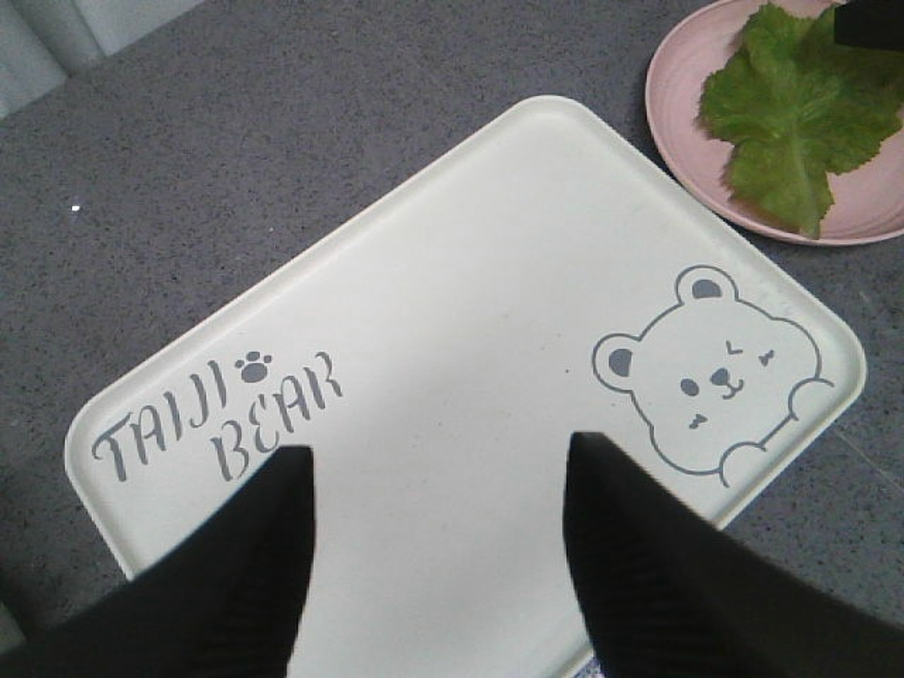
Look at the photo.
The leaf at (x=805, y=105) sits on which side of the fingers, left or right? Answer in a sentence. -> With respect to the fingers, the leaf at (x=805, y=105) is located on the right.
Give me the side offset to the pink plate at (x=867, y=211), measured from the fingertips. Answer in a sentence. -> Laterally, the pink plate at (x=867, y=211) lies away from the gripper tips by 27.0 centimeters to the right.
How far is the tray at (x=538, y=290) from where the fingertips are? Answer in a sentence. -> The tray at (x=538, y=290) is located 30.6 centimeters from the end effector's fingertips.
What's the along-axis gap between the gripper tips and the pink plate at (x=867, y=211)? Answer in a sentence. -> The forward offset of the pink plate at (x=867, y=211) from the gripper's fingertips along the tool axis is 31.6 centimeters.
In the approach direction, what's the distance between the fingertips and the leaf at (x=805, y=105)? Answer in a sentence. -> The approach depth from the fingertips to the leaf at (x=805, y=105) is about 36.1 centimeters.
